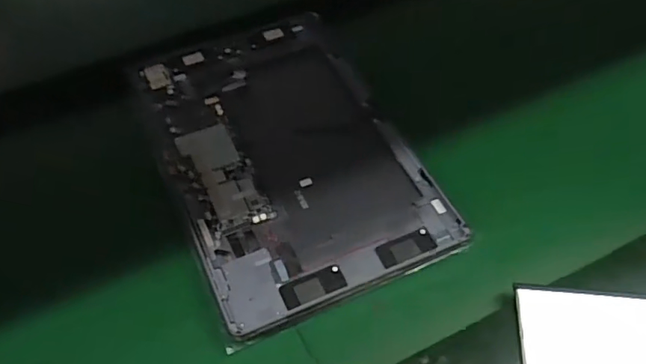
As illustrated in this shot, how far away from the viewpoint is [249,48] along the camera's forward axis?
0.457 meters

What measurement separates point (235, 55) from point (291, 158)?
12.2 cm

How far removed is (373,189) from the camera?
1.221 ft

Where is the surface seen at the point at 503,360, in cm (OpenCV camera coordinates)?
(10.5, 10.4, 30.8)

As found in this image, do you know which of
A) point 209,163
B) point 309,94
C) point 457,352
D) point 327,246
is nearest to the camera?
point 457,352

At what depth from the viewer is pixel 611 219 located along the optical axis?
1.221ft

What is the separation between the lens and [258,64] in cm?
44.5

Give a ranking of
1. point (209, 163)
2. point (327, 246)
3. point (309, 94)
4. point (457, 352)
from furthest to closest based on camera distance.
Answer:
point (309, 94), point (209, 163), point (327, 246), point (457, 352)

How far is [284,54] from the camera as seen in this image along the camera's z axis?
0.451 meters

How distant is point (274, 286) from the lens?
0.324m

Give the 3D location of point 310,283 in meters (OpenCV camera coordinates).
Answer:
(-0.008, 0.063, 0.325)

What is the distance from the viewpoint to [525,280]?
339 millimetres

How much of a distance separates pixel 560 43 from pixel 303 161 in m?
0.484

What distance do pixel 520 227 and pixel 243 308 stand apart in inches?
7.71

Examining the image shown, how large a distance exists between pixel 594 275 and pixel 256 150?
243mm

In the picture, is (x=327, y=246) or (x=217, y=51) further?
(x=217, y=51)

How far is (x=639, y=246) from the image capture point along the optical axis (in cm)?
35.6

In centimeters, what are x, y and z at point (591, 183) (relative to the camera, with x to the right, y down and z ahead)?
(19.4, 0.2, 39.4)

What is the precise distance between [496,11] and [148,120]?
514mm

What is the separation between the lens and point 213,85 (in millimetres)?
432

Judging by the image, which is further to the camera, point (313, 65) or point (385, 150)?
point (313, 65)

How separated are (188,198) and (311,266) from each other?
0.101m
